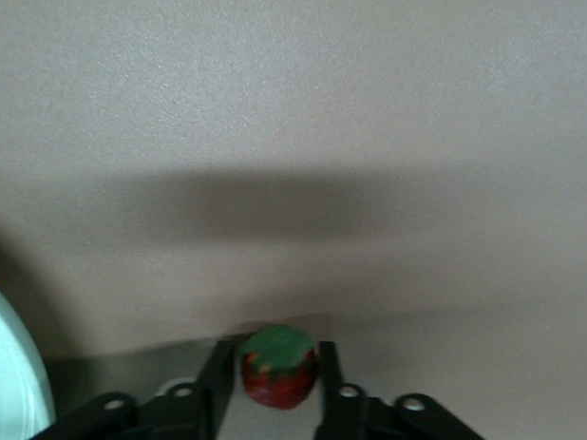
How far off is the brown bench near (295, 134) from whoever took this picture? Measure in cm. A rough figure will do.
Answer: Maybe 14 centimeters.
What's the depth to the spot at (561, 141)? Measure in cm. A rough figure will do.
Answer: It's roughly 16 centimeters from the lens.
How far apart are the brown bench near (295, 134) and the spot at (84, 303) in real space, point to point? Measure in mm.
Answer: About 107 millimeters, straight-line.
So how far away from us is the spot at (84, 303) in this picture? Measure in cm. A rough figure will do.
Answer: The depth is 14 centimeters.
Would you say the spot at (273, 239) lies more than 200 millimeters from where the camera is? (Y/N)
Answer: N
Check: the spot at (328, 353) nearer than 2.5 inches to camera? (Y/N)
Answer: N
